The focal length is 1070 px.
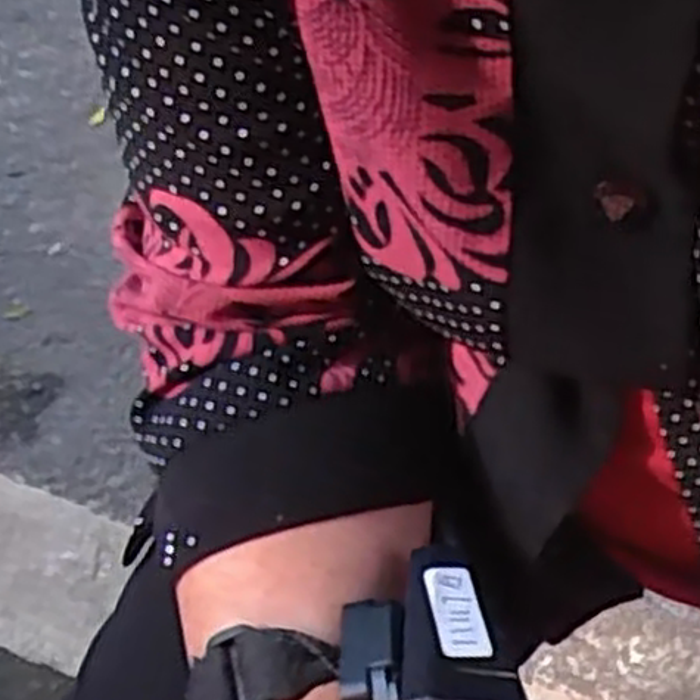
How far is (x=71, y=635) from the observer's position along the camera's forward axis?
1.001 metres

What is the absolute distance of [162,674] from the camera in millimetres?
327

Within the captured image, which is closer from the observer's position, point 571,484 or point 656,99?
point 656,99

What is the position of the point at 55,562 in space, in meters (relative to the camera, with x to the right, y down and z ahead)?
(-0.284, 0.205, 1.031)

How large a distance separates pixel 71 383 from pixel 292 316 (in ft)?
2.700

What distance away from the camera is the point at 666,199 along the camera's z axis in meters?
0.266

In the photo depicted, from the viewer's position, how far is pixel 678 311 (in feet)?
0.926

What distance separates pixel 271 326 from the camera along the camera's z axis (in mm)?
346

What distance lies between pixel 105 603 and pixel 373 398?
2.398 ft

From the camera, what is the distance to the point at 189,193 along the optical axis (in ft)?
1.063

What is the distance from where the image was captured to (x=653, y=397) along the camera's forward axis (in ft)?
1.105

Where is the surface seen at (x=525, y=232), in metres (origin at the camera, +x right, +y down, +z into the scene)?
(0.045, -0.030, 0.273)

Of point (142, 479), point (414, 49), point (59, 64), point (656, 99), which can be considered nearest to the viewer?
point (656, 99)

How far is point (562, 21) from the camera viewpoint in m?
0.233

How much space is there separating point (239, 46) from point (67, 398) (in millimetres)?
879

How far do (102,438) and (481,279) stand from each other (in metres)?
0.874

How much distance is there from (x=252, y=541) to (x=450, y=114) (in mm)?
136

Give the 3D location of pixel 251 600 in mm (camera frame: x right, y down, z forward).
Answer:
(-28, 71, 301)

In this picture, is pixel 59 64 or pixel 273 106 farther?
pixel 59 64

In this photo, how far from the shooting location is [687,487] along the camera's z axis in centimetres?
34.7

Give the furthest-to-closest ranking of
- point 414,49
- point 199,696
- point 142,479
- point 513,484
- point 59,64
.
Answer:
point 59,64 > point 142,479 > point 513,484 > point 199,696 > point 414,49

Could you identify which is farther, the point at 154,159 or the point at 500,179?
the point at 154,159

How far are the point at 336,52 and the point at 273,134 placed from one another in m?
0.059
